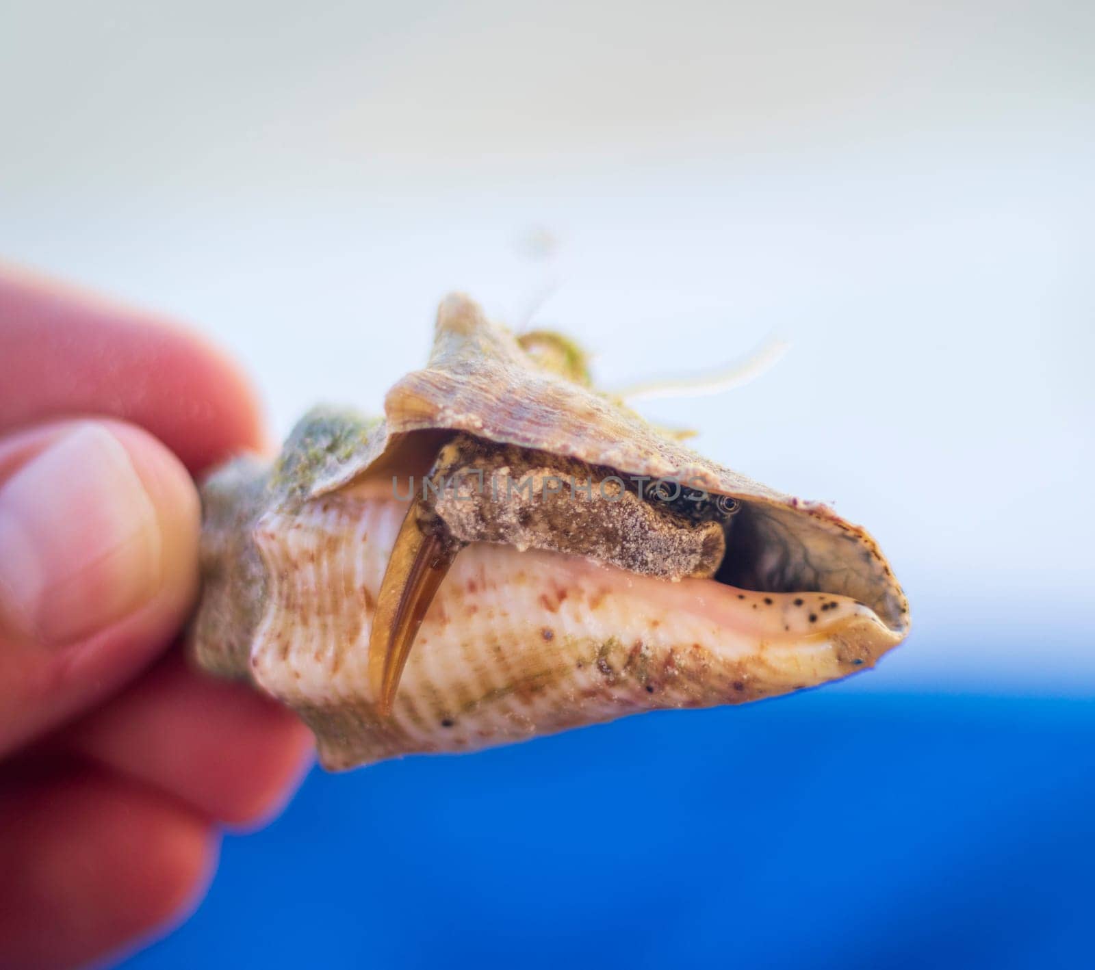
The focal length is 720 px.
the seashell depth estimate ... 5.8 centimeters.
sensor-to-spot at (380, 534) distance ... 6.1 centimeters.
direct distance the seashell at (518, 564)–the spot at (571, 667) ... 0.9 centimeters.
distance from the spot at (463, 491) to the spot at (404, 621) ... 1.2 centimeters.
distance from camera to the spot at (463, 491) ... 5.3 centimeters.
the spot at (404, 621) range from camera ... 5.6 centimeters.
